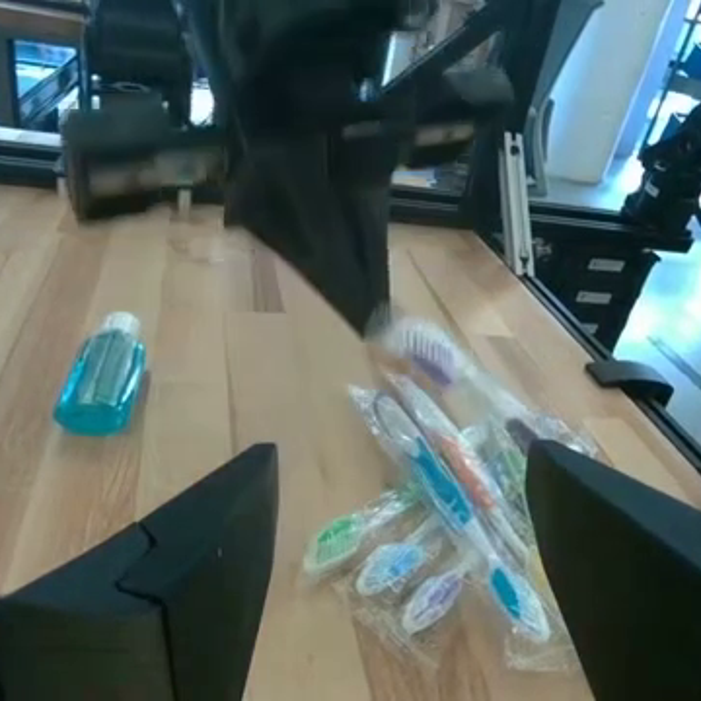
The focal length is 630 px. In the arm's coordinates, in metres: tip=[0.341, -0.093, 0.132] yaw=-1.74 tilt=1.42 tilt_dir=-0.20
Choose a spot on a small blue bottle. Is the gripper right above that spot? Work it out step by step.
Small blue bottle: pixel (100, 374)
Spot straight below the gripper: below the image
Offset right in the image ≈ -0.122 m
Offset up in the image ≈ 0.193 m
Image right, in the arm's axes = (cos(yaw), sin(yaw)) = (cos(-1.74), sin(-1.74)) = (-0.168, -0.986)
Image up, in the arm's axes = (-sin(yaw), cos(yaw)) = (0.986, -0.168)
Move = offset right · image right + offset up · image up = -0.122 · (-0.168, -0.986) + 0.193 · (0.986, -0.168) = (0.211, 0.088) m
Target = tip + move = (0.341, -0.093) + (0.211, 0.088) = (0.552, -0.005) m
Length of the move = √(0.211² + 0.088²) = 0.229 m
Lined up (within 0.02 m)? 0.229 ≥ 0.02, so no
